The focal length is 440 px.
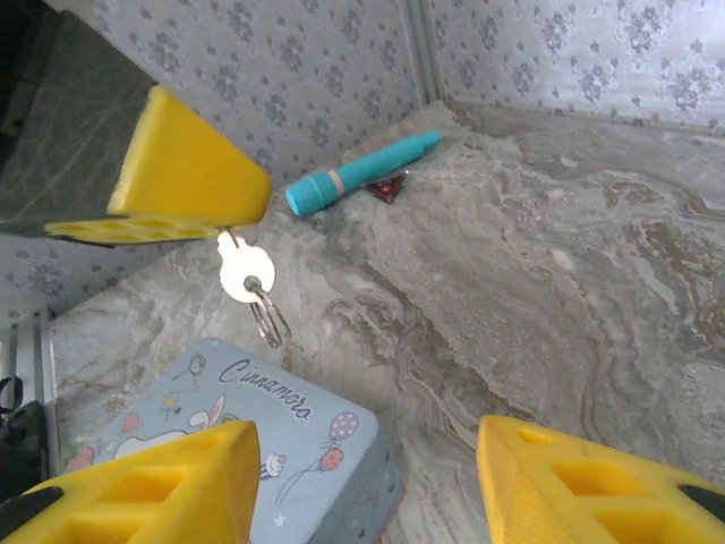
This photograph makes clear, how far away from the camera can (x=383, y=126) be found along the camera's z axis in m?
0.825

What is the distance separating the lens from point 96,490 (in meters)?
0.064

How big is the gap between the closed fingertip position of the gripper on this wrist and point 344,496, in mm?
147

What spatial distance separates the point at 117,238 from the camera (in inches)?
5.53

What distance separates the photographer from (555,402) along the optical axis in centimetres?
29.9

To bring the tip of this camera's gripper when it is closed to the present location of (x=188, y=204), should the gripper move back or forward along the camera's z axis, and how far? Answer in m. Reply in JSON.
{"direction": "forward", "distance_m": 0.023}

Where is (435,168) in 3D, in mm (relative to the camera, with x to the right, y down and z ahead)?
(97, -142, 602)

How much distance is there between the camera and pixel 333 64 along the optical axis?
0.721 m

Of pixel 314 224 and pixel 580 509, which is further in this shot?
pixel 314 224

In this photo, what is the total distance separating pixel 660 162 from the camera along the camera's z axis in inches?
18.51

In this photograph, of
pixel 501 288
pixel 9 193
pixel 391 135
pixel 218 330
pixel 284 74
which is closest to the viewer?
pixel 9 193

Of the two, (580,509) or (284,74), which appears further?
(284,74)

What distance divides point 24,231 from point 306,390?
7.04 inches

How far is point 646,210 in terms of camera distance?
1.374 feet

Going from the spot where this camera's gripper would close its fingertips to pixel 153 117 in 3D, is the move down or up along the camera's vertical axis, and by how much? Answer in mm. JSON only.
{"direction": "up", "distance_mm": 74}

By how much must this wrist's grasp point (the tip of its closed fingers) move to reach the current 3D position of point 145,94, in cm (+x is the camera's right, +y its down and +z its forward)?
(-5.6, -8.0, 1.6)

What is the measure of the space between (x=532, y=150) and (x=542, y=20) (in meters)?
0.194

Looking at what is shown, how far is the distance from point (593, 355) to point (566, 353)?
0.017m

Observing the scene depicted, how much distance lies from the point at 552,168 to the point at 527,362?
0.288 meters

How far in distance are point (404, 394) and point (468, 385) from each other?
48 mm

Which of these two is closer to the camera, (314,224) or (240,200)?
(240,200)

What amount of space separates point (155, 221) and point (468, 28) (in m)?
0.736

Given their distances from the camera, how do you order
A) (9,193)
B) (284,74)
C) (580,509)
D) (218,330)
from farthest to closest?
(284,74) > (218,330) > (9,193) > (580,509)

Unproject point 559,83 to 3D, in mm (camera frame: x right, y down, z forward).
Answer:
(281, -273, 632)

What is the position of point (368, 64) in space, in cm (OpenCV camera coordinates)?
(0.8, -35.9, 75.7)

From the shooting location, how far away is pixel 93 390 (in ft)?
1.461

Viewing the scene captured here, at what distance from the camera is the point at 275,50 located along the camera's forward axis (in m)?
0.661
